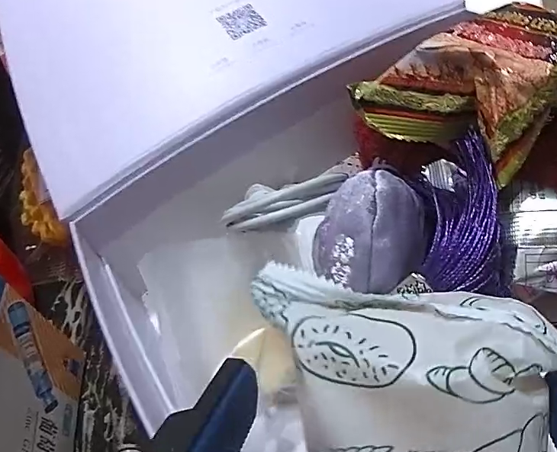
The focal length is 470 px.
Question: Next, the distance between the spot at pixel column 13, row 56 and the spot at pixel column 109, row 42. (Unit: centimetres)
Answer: 6.0

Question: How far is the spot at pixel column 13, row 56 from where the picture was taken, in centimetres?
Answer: 21.1

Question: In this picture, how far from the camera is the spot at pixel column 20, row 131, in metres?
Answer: 0.272

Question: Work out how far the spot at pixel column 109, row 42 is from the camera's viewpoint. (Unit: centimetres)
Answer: 20.9

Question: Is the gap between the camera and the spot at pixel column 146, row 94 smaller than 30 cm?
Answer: yes

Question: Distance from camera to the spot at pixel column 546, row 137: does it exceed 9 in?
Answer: no

